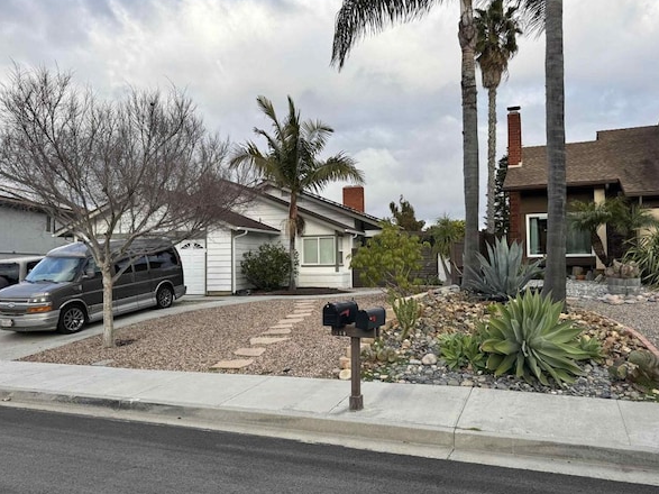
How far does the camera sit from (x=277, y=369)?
8.27 meters

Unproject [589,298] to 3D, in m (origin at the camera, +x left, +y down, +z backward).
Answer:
(-6.01, 1.18, -12.64)

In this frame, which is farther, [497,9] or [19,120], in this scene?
[497,9]

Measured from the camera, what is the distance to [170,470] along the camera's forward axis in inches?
191

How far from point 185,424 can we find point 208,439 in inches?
26.5

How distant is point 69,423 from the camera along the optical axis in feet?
21.2

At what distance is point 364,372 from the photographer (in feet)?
25.4

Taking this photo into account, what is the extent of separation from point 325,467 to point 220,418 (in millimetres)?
1933

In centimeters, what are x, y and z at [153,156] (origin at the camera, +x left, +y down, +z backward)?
(331, -170, -1036)

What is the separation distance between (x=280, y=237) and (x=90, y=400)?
1643cm

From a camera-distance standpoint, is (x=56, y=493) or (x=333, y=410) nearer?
(x=56, y=493)

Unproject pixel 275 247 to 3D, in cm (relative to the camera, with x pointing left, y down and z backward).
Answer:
(215, 2, -2201)

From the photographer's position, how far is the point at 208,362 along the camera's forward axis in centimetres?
912

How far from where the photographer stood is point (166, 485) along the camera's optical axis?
4530 millimetres

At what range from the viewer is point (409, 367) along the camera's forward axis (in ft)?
25.5

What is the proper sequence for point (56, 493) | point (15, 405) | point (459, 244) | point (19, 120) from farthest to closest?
point (459, 244)
point (19, 120)
point (15, 405)
point (56, 493)

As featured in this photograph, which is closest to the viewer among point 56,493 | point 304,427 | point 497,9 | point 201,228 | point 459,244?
point 56,493

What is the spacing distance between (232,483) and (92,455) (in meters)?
1.64

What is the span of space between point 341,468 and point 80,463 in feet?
7.86

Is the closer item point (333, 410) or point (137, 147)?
point (333, 410)

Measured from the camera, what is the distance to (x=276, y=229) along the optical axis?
23.6 meters

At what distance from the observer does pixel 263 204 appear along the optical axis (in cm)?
2393

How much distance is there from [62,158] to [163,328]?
4.57 metres
